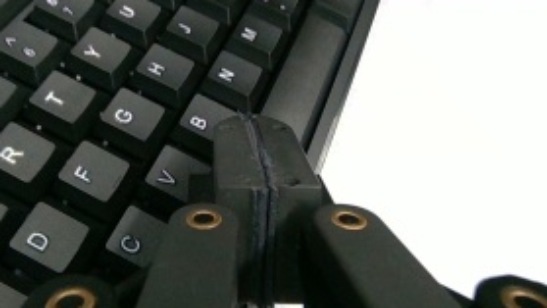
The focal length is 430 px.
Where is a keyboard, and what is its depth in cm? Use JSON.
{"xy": [4, 140], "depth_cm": 10.9}
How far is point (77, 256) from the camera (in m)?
0.099
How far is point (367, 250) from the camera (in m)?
0.061
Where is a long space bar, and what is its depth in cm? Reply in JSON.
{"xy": [297, 99], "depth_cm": 13.2}
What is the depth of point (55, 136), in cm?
11.7
